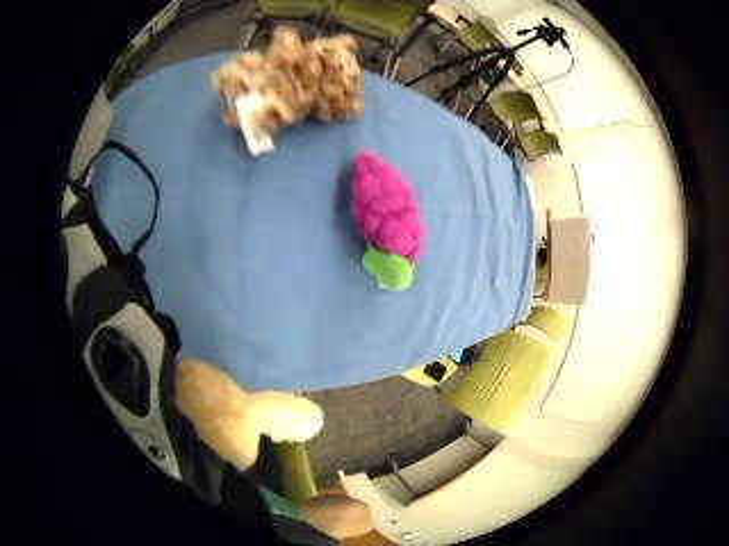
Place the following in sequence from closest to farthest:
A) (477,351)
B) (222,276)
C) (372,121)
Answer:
(222,276) → (372,121) → (477,351)

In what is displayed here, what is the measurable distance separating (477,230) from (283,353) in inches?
13.62

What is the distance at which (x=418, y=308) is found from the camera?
0.229m

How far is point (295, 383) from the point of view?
0.553 ft

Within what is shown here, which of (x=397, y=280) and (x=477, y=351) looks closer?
(x=397, y=280)

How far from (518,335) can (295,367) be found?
1.018 meters

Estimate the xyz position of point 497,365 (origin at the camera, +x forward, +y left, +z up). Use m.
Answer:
(0.649, -0.644, -0.518)

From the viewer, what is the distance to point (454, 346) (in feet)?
0.886

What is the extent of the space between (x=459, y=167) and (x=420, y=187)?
0.108m

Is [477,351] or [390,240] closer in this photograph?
[390,240]

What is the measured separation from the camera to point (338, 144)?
17.3 cm

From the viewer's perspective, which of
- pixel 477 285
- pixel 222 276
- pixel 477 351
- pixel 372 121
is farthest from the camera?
pixel 477 351

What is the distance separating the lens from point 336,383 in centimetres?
18.9

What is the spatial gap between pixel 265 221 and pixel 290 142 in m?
0.093

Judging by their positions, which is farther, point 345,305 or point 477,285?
point 477,285

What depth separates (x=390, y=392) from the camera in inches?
48.00

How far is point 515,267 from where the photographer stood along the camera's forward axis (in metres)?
0.349

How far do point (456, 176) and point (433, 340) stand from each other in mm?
271

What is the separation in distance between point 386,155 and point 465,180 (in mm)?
159

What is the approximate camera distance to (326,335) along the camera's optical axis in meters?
0.182

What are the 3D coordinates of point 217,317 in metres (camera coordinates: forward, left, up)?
(0.131, 0.154, -0.055)

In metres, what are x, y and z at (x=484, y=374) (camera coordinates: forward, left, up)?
(0.672, -0.584, -0.573)

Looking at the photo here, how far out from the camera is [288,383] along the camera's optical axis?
0.541ft
